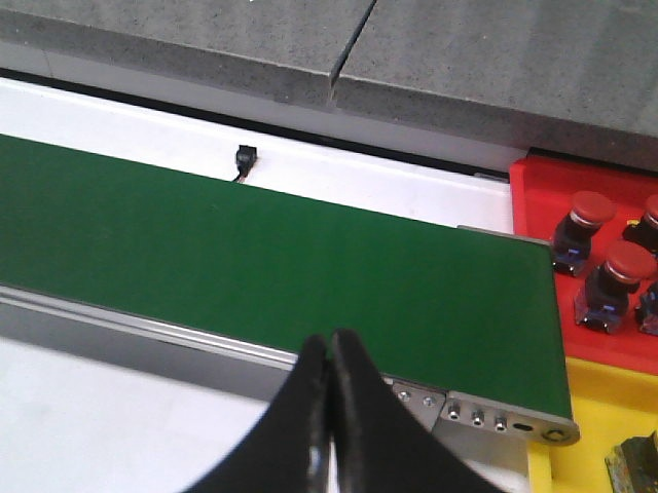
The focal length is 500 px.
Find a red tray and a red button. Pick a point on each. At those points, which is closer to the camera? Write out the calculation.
Red tray: at (545, 184), depth ~ 55.1 cm
Red button: at (592, 205), depth ~ 43.0 cm
Depths: 43.0 < 55.1
Closer: red button
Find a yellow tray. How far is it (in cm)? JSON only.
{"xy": [615, 400], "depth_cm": 38.0}
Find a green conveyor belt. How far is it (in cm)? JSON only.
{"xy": [450, 308], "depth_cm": 35.5}
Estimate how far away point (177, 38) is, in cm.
55.4
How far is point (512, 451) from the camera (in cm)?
35.5
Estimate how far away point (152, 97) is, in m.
0.629
